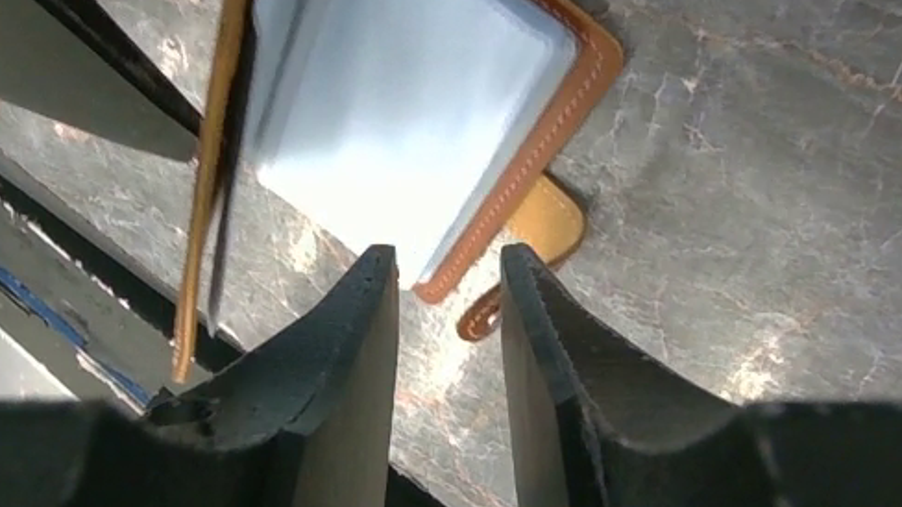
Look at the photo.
**In the direction the gripper is pointing, how far off is the card holder at 549,224? Give it in mm. Reply in plain English.**
About 34 mm, forward only.

**Need the left-right offset of the card holder at 549,224 wrt the fingertips. Give it in mm. Reply in plain English.**
It's 24 mm to the right.

